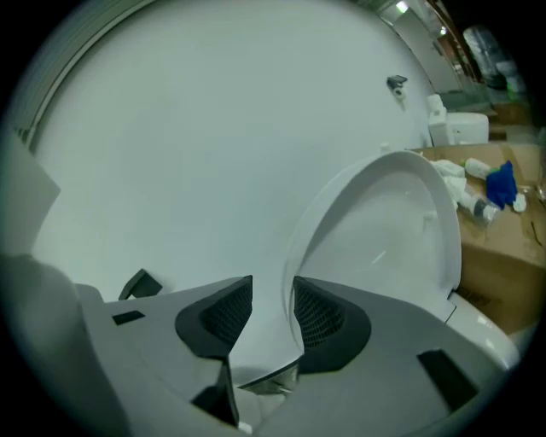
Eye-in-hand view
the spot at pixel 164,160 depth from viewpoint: 28.6 centimetres
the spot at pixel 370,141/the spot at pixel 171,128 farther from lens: the spot at pixel 370,141
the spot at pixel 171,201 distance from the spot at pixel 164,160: 12.3 centimetres
